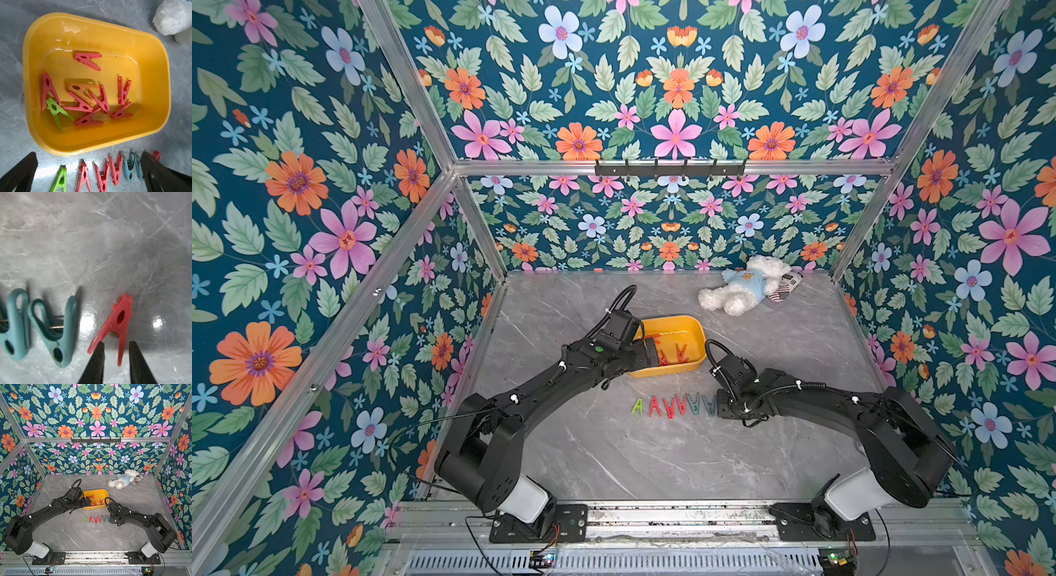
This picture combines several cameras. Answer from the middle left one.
[request] Vertical misalignment, gripper frame, to the red clothespin @ (119, 321): how much and which way? Tell me briefly.
[reply] Roughly 0.016 metres up.
[request] What's the camera depth reading for the red clothespin @ (119, 321)? Tell me briefly.
[reply] Estimated at 0.097 metres.
[request] how far is the red clothespin @ (119, 321) off the gripper centerline, left or right? Tell me briefly.
[reply] Maybe 0.005 metres to the right.
